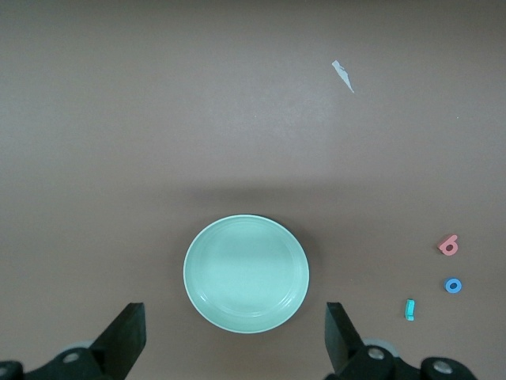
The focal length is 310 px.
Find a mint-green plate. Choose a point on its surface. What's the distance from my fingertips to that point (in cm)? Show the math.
Where the fingertips would meet: at (236, 309), depth: about 16.4 cm
Mint-green plate: at (247, 271), depth: about 50.0 cm
Ahead = object depth - fingertip depth = 50.0 - 16.4 = 33.6 cm
Right of the fingertips: about -0.3 cm
Down from the fingertips: about 6.4 cm
Straight-line distance = sqrt(ahead^2 + right^2 + down^2) = sqrt(33.6^2 + (-0.3)^2 + 6.4^2) = 34.2 cm
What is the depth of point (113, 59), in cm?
46.2
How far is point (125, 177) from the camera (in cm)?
49.1
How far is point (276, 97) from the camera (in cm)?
46.0
